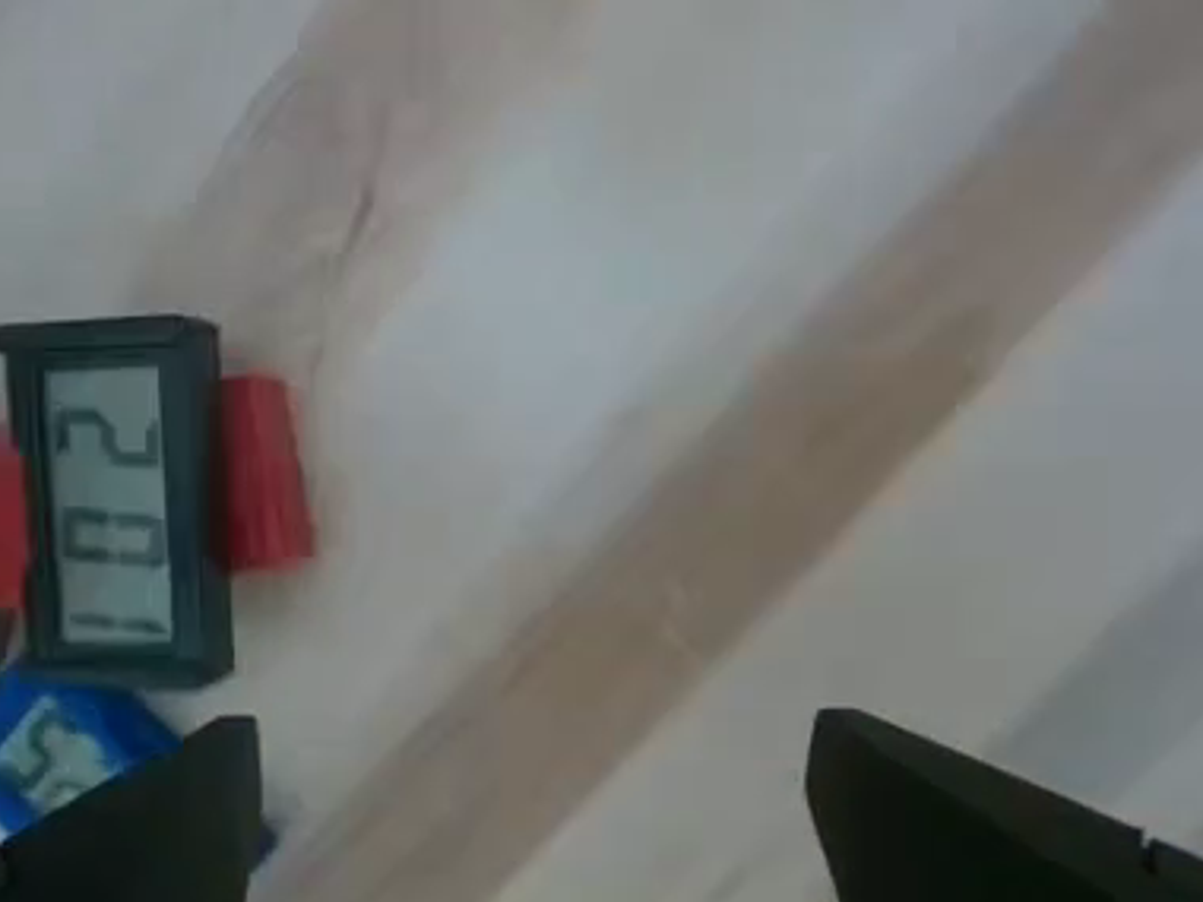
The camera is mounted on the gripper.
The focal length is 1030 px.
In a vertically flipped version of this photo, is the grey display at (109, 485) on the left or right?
left

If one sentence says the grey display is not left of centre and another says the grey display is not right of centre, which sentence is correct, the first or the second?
the second

